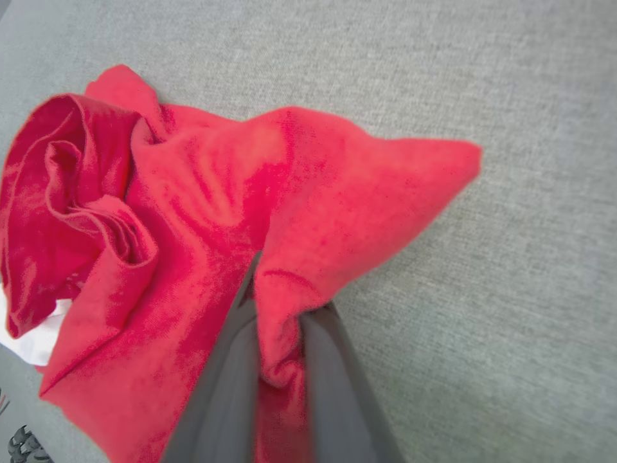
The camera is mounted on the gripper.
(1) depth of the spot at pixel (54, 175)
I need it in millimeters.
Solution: The spot at pixel (54, 175) sits about 117 mm away.
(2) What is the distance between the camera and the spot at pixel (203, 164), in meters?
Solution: I'd estimate 0.110 m.
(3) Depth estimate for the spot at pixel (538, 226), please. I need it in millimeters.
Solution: Somewhere near 107 mm.
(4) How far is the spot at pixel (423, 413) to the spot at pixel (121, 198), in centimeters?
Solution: It's about 14.3 cm.
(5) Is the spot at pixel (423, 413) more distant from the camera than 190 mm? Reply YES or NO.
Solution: NO
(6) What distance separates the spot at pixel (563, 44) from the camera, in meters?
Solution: Roughly 0.116 m.
